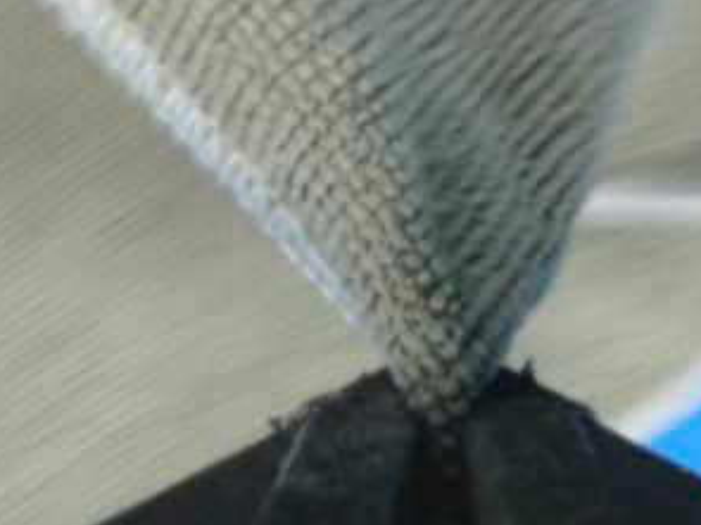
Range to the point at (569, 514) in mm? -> 111
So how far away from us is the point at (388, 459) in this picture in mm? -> 123
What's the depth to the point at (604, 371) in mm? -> 302
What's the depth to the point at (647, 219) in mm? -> 301
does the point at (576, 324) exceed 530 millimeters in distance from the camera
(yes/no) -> No.
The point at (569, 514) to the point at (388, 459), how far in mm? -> 18
